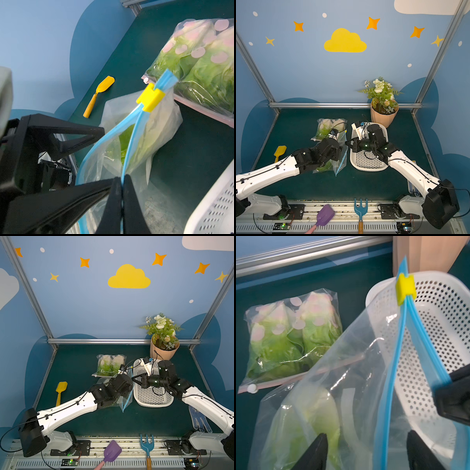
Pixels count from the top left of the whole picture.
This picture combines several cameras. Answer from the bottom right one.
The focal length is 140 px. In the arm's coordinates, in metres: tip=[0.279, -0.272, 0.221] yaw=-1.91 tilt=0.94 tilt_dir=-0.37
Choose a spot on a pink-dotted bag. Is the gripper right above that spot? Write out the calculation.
Pink-dotted bag: at (327, 295)
Where the gripper would land: (361, 433)
Offset right in the picture ~ -0.084 m
Offset up in the picture ~ 0.271 m
Picture right, in the arm's axes = (cos(yaw), sin(yaw)) = (cos(-1.91), sin(-1.91)) = (-0.333, -0.943)
Picture up, in the arm's axes = (-sin(yaw), cos(yaw)) = (0.943, -0.333)
Move = offset right * picture right + offset up * picture up = -0.084 * (-0.333, -0.943) + 0.271 * (0.943, -0.333) = (0.284, -0.011) m
Goal = tip + move = (0.279, -0.272) + (0.284, -0.011) = (0.563, -0.283) m
Distance to move = sqrt(0.284**2 + (-0.011)**2) = 0.284 m
Lined up (within 0.02 m)? 0.284 >= 0.02, so no
